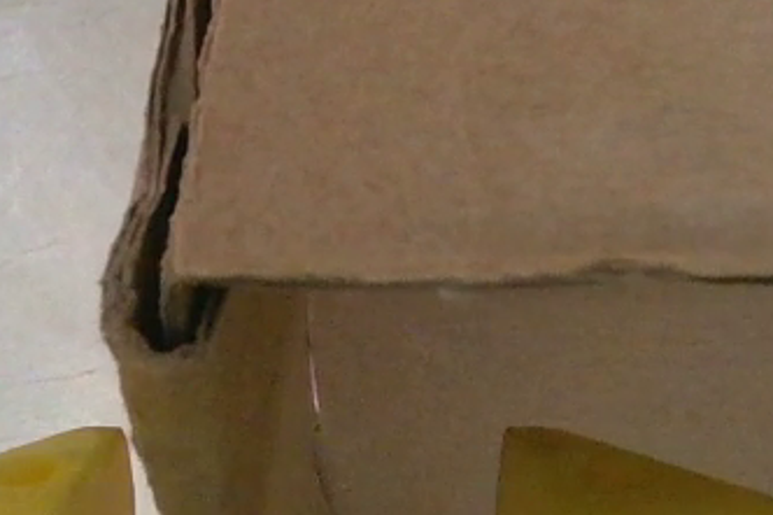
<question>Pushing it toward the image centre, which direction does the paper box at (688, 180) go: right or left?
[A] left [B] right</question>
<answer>A</answer>
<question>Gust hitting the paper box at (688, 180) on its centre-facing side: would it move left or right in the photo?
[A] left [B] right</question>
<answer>B</answer>
